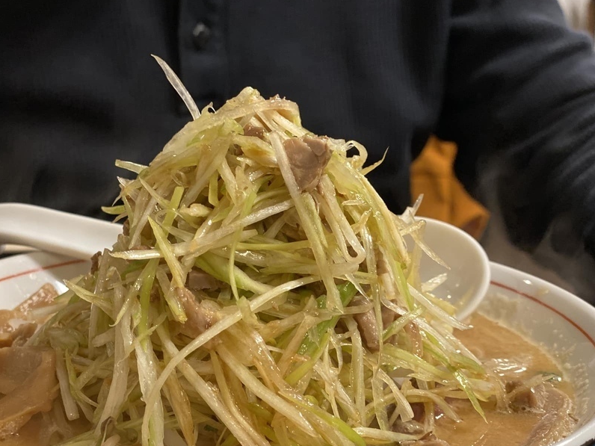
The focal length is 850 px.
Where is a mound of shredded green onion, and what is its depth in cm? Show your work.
Location: (254, 308)
Opposite edges: (59, 305), (460, 323)
Size in the image = sqrt((460 - 59)^2 + (323 - 305)^2) = 401 px
Real size: about 12.3 cm
Depth = focal length * real size / size in the image = 850 * 12.3 / 401 = 26.1 cm
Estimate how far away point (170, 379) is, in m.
0.249
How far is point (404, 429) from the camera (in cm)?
26.0
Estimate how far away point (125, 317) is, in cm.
25.5
